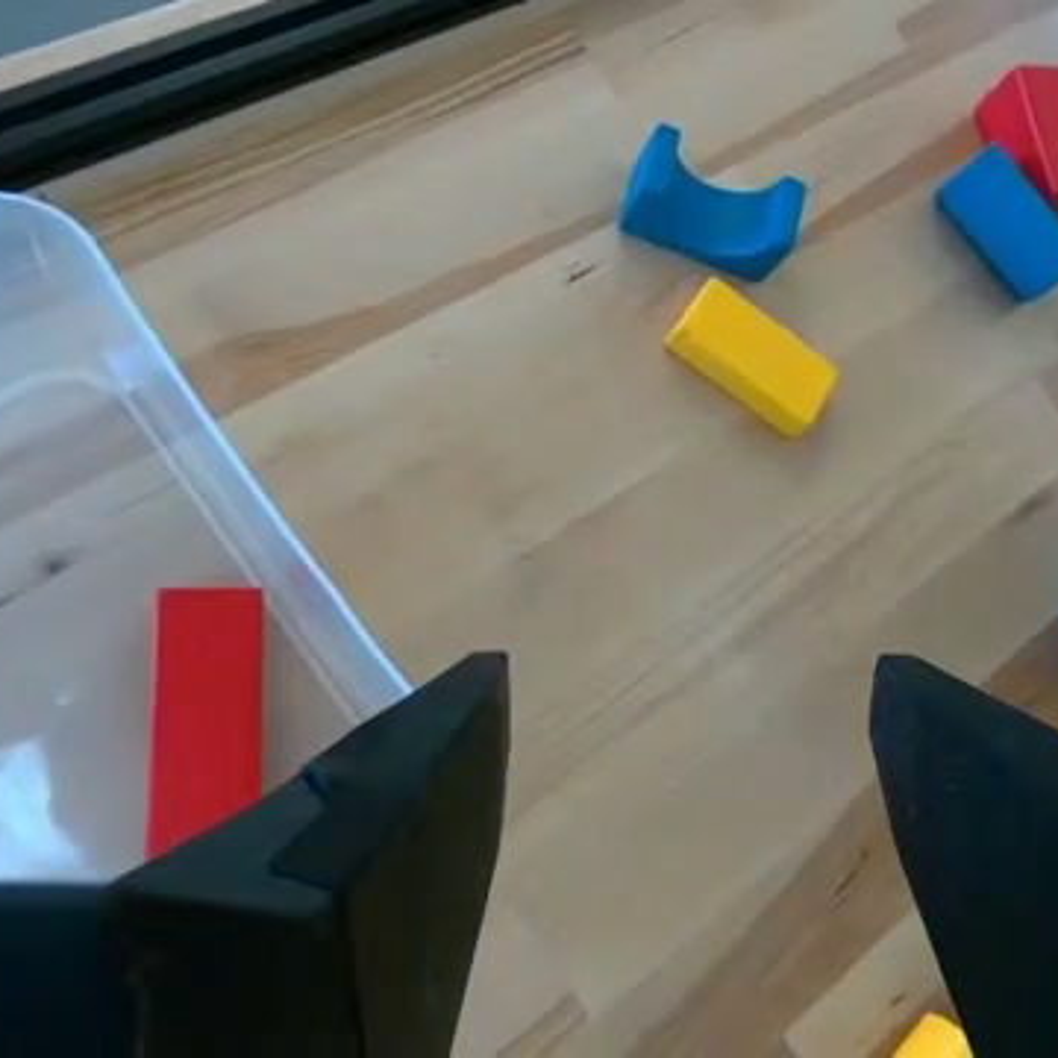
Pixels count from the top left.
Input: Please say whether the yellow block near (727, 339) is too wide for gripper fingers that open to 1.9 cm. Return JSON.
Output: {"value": true}
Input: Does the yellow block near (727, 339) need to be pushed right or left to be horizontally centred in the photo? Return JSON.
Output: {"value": "left"}
